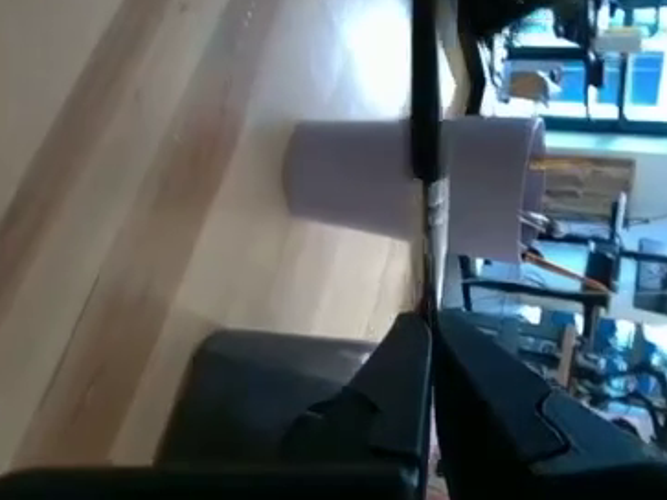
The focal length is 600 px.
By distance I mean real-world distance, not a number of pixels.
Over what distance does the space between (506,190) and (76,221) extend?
6.99 inches

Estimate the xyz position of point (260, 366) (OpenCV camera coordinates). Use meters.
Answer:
(-0.031, 0.050, 0.261)

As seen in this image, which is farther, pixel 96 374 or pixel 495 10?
pixel 96 374

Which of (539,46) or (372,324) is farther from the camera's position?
(539,46)

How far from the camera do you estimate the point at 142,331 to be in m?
0.249

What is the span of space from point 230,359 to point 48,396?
77 mm

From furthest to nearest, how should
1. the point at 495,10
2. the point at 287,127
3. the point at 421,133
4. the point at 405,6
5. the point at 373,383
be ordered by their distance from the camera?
1. the point at 405,6
2. the point at 287,127
3. the point at 495,10
4. the point at 421,133
5. the point at 373,383

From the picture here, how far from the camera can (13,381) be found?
0.656 ft

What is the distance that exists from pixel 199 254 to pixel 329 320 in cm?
15.1

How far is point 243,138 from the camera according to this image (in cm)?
29.3

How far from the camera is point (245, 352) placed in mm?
270

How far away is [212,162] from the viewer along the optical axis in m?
0.274

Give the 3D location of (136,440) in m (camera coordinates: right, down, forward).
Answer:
(-0.081, 0.078, 0.255)

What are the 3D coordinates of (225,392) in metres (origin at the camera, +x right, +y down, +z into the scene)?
(-0.047, 0.062, 0.266)

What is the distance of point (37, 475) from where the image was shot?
3.6 cm

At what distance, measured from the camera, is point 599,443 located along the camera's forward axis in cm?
5.9

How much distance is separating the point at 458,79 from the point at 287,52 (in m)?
0.327

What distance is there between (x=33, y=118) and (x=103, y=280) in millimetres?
64

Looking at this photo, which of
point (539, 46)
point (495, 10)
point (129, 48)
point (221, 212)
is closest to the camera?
point (495, 10)

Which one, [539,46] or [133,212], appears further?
[539,46]

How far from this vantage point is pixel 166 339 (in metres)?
0.263

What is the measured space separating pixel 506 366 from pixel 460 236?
21.6 cm

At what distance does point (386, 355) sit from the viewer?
0.084 m
